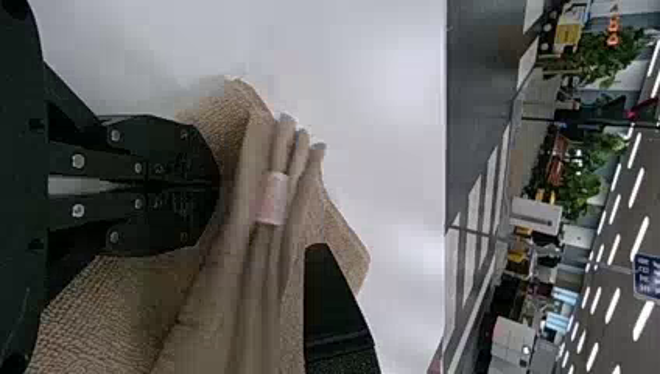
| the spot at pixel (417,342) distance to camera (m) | 0.655 |
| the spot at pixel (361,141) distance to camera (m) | 0.354 |
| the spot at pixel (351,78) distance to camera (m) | 0.319 |
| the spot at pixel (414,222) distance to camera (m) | 0.517 |
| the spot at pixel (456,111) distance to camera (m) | 3.447 |
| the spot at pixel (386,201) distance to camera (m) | 0.427 |
